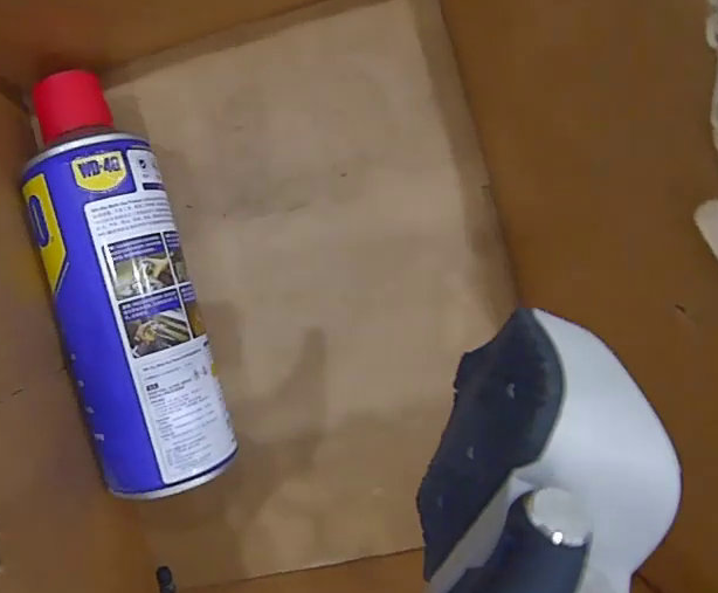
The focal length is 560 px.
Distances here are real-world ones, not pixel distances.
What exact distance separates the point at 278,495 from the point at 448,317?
129mm

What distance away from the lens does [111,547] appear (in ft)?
0.734

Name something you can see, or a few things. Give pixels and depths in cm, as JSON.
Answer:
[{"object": "can", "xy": [132, 317], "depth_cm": 21.7}]

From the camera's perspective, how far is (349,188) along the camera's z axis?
294mm

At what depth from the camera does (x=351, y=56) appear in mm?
291

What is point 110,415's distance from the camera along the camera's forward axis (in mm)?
220

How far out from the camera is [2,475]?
0.515 ft

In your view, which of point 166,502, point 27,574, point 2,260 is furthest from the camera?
point 166,502

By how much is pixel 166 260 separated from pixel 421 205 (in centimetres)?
13.6

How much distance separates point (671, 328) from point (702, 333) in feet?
0.041

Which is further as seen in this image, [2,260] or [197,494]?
[197,494]

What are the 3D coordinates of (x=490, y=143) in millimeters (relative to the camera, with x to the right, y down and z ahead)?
(61, -73, 292)

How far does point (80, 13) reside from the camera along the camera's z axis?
0.208 metres

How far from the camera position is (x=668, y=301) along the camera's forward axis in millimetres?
203

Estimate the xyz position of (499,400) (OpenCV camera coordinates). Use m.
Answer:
(0.022, 0.017, 0.100)

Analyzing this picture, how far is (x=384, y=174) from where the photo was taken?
0.974ft

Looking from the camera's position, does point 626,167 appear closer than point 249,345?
Yes

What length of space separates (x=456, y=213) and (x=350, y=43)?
102 mm
